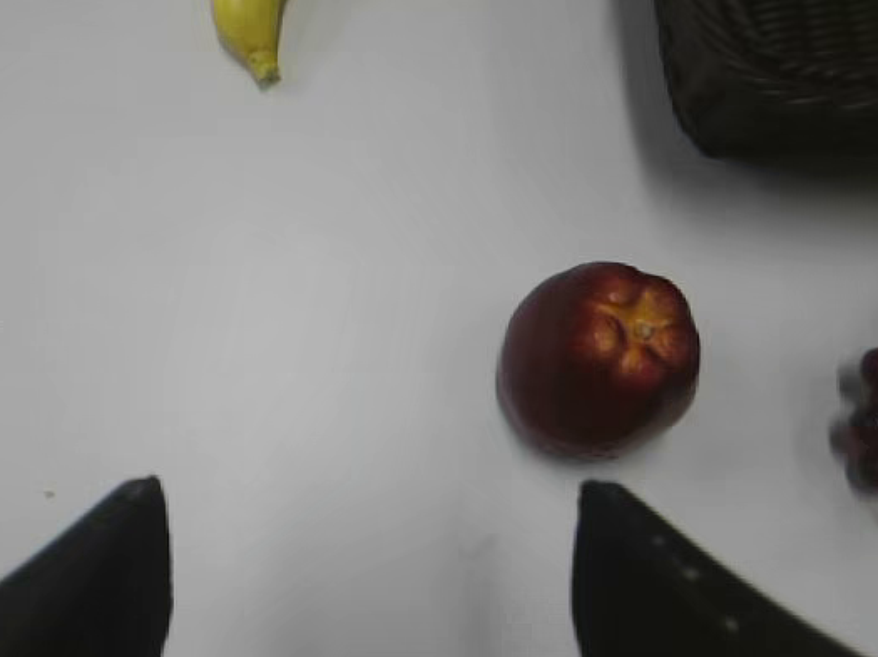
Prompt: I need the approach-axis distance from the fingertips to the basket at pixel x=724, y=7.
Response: 21.1 centimetres

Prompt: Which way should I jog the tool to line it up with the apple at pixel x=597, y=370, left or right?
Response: right

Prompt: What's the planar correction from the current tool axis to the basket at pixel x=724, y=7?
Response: right: 12.6 centimetres, up: 7.4 centimetres

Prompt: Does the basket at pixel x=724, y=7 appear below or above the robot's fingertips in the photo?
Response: above

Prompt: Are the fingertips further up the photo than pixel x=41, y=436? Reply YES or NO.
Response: NO

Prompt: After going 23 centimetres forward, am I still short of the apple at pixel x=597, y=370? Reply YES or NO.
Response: NO

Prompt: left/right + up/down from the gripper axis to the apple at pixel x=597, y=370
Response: right: 8.0 centimetres, down: 4.2 centimetres

